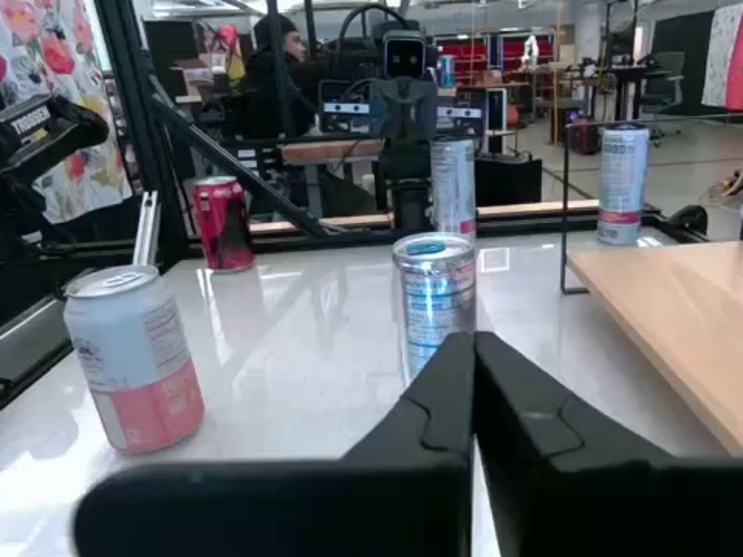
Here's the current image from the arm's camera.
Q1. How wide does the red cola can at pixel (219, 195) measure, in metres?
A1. 0.061 metres or so.

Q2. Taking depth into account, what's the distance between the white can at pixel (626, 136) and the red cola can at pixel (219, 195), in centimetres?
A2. It comes to 51.9 centimetres.

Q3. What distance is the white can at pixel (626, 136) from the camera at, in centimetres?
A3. Depth: 62.1 centimetres.

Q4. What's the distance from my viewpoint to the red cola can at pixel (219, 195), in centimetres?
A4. 64.7 centimetres or so.

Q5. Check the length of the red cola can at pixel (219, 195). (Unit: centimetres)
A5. About 12.4 centimetres, I think.

